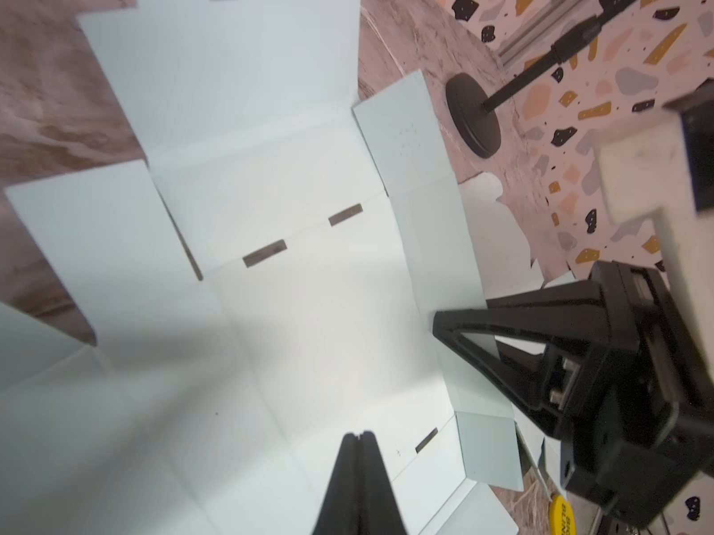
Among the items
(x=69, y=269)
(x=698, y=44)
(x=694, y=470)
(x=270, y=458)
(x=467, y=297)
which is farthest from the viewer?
(x=698, y=44)

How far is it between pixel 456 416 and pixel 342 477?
167 mm

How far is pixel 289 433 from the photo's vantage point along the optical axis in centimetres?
14.2

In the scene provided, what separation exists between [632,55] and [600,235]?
0.949ft

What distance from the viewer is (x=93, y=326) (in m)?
0.11

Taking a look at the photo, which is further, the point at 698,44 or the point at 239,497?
the point at 698,44

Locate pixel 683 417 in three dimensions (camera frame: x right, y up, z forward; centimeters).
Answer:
(10.2, -4.4, 9.2)

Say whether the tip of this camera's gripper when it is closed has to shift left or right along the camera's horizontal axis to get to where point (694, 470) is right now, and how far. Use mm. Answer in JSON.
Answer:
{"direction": "right", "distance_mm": 110}

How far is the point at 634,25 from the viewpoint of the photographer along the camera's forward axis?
532 mm

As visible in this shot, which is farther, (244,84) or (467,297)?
(467,297)

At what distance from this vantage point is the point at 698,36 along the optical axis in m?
0.48

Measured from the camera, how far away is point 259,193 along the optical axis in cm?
15.1

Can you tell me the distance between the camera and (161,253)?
0.421ft

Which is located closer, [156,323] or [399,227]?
[156,323]

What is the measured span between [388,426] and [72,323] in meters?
0.16

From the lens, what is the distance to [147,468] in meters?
0.11

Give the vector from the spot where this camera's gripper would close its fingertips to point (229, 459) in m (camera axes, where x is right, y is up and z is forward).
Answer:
(-0.055, -0.024, 0.037)

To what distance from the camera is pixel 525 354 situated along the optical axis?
175 mm

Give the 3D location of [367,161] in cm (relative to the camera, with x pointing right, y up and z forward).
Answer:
(0.6, 5.8, 18.0)

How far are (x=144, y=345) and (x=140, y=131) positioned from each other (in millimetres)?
82

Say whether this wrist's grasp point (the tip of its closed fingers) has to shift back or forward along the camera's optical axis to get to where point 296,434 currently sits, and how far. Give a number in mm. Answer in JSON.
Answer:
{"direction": "forward", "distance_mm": 52}

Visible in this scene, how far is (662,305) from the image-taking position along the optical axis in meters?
0.13

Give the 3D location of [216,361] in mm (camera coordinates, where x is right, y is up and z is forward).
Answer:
(-60, -38, 128)

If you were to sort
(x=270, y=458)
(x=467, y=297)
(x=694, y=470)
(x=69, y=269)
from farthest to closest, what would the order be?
(x=467, y=297) → (x=270, y=458) → (x=69, y=269) → (x=694, y=470)

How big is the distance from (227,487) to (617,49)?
0.81m

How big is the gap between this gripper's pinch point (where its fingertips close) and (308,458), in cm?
6.8

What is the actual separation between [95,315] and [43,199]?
4.8 centimetres
